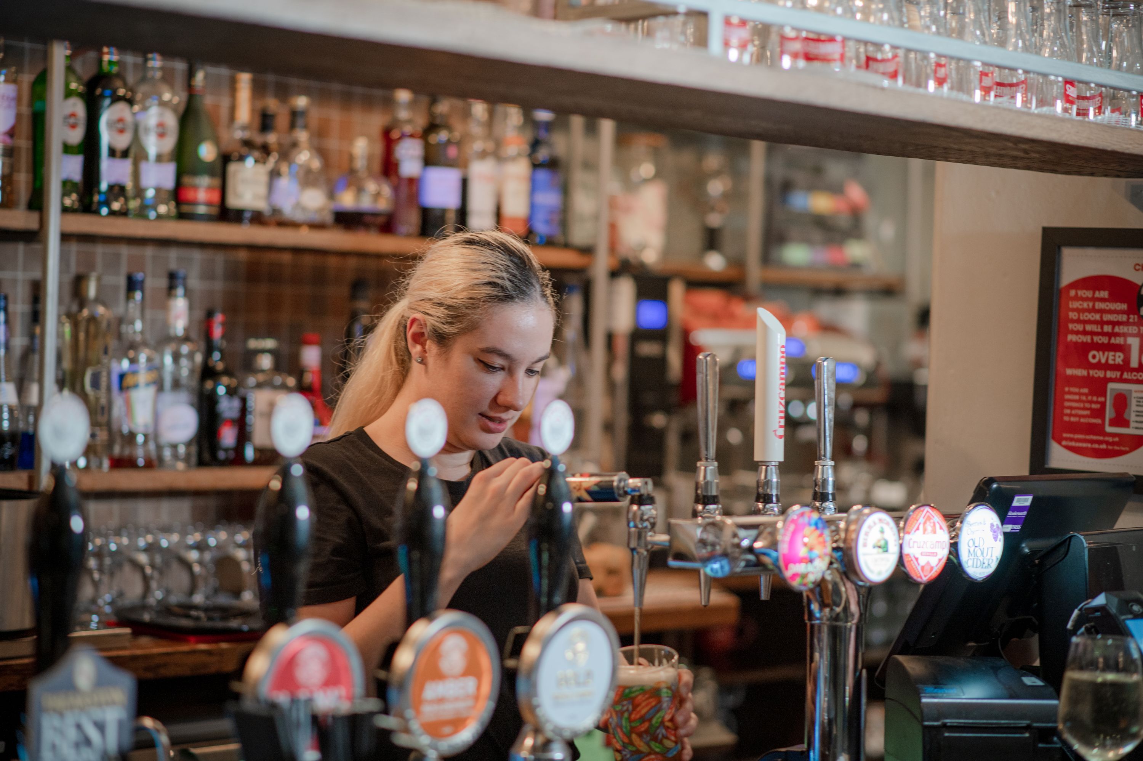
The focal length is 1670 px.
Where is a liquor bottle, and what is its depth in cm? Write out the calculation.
Pixel: (134, 387)
Opposite edges: (132, 467), (134, 272)
Span in pixels = sqrt((134 - 132)^2 + (467 - 272)^2) = 195 px
Real span: about 30.4 cm
Depth = focal length * real span / span in pixels = 1670 * 30.4 / 195 = 260.3 cm
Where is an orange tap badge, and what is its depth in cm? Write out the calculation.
Pixel: (450, 682)
Opposite edges: (438, 738), (464, 628)
Span in pixels = sqrt((464 - 438)^2 + (738 - 628)^2) = 113 px
Real span: about 8.9 cm
Depth = focal length * real span / span in pixels = 1670 * 8.9 / 113 = 131.5 cm
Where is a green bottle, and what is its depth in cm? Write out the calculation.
Pixel: (70, 136)
Opposite edges: (61, 207), (65, 44)
Span in pixels = sqrt((65 - 61)^2 + (207 - 44)^2) = 163 px
Real span: about 25.0 cm
Depth = focal length * real span / span in pixels = 1670 * 25.0 / 163 = 256.1 cm
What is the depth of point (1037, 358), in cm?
206.2
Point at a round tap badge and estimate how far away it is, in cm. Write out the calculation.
Pixel: (574, 678)
Opposite edges: (561, 737), (585, 619)
Span in pixels = sqrt((585 - 561)^2 + (737 - 619)^2) = 120 px
Real span: about 9.7 cm
Depth = focal length * real span / span in pixels = 1670 * 9.7 / 120 = 135.0 cm
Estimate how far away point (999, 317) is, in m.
2.110
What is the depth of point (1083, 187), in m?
2.052
